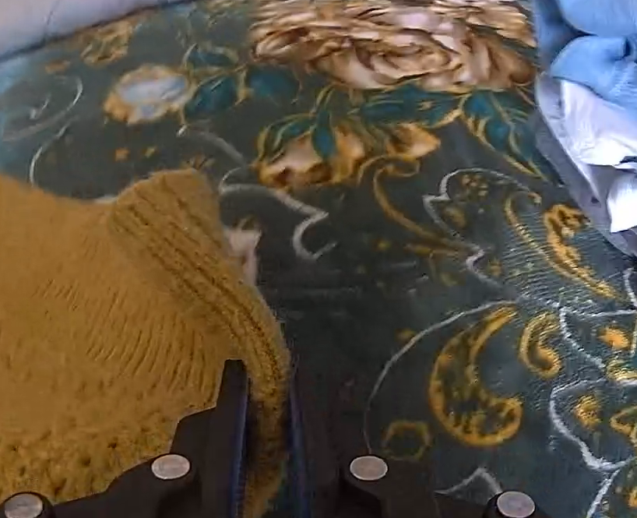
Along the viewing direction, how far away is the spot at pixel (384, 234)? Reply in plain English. 22.6 cm from the camera.
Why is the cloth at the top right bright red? The cloth at the top right isn't red; it's light blue and white.
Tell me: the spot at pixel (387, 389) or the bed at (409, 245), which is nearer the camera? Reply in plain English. That's the spot at pixel (387, 389).
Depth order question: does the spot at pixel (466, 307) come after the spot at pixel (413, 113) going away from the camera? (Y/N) N
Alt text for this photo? A black gripper closes around the ribbed edge of a mustard knitted garment.
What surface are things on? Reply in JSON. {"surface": "dark green fabric with a floral and scroll pattern"}
